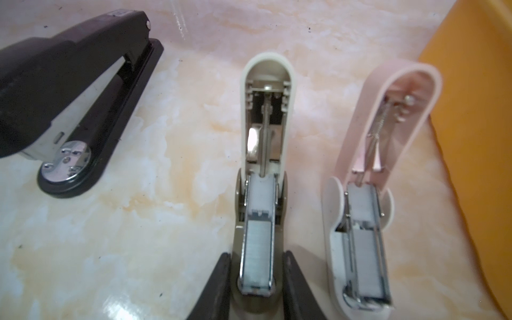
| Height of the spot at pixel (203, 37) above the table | 0.0 cm |
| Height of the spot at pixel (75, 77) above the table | 3.9 cm |
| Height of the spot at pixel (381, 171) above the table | 3.1 cm |
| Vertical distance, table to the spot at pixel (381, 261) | 1.8 cm |
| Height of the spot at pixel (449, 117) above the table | 2.0 cm |
